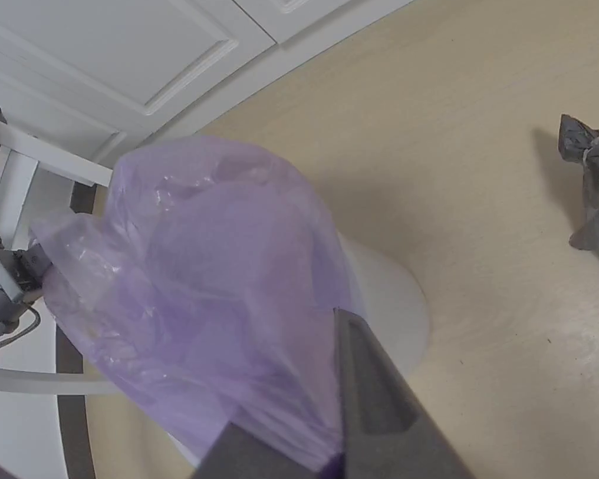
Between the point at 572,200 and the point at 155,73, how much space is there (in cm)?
71.6

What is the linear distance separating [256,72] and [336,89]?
18.6 cm

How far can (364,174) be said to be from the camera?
1.449 feet

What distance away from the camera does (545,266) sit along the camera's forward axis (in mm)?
289

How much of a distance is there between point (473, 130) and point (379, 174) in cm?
14.6

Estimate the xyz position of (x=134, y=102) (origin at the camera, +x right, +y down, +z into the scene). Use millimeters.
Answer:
(-376, -282, 587)

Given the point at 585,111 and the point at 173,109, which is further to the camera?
the point at 173,109

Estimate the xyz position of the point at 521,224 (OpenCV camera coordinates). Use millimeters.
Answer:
(258, -5, 309)

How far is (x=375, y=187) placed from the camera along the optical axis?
1.408 ft

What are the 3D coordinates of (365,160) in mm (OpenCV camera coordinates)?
(101, -117, 444)

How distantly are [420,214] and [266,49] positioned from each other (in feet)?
1.36

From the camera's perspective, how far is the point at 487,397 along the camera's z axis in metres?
0.31

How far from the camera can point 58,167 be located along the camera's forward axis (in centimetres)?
34.6

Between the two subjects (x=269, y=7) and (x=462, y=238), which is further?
(x=269, y=7)

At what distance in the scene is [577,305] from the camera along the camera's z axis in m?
0.26

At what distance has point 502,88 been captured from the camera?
0.33m

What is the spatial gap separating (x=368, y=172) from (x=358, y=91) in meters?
0.15

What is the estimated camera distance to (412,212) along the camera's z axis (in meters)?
0.39

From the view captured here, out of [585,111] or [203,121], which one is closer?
[585,111]

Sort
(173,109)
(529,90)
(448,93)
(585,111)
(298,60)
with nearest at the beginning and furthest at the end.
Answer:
(585,111) < (529,90) < (448,93) < (298,60) < (173,109)

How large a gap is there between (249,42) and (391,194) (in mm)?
378

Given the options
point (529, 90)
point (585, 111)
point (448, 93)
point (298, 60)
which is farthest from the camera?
point (298, 60)

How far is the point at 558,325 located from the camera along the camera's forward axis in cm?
27.3
